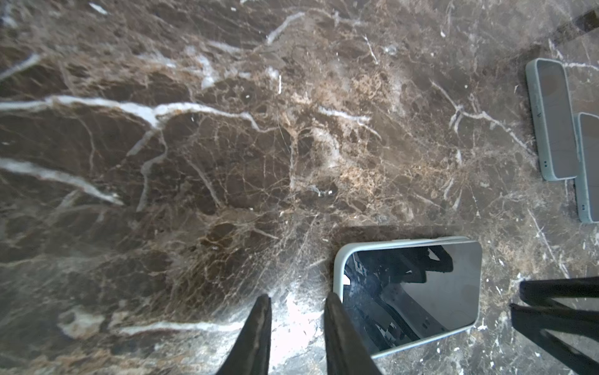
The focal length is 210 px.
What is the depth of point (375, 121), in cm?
17.7
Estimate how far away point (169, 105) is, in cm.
12.1
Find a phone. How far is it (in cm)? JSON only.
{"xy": [406, 285], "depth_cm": 16.1}
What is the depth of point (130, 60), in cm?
11.6
